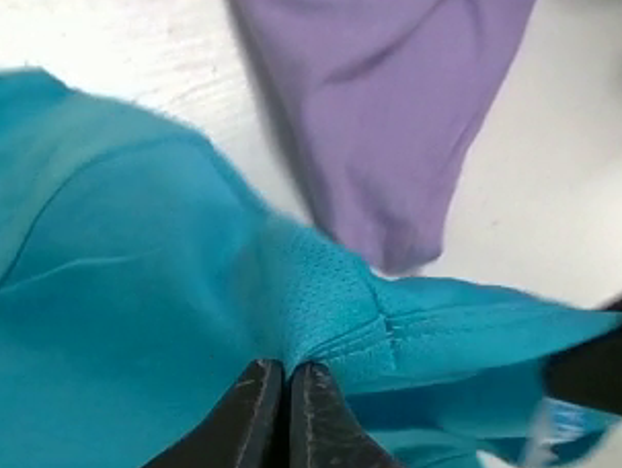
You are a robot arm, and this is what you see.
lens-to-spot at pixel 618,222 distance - 516 millimeters
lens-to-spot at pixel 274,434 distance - 117 millimeters
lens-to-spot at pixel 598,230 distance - 506 millimeters
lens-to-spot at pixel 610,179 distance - 520 millimeters
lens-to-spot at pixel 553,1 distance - 528 millimeters
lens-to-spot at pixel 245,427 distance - 106 millimeters
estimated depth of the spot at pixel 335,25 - 416 millimeters
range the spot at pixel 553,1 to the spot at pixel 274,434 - 477 millimeters
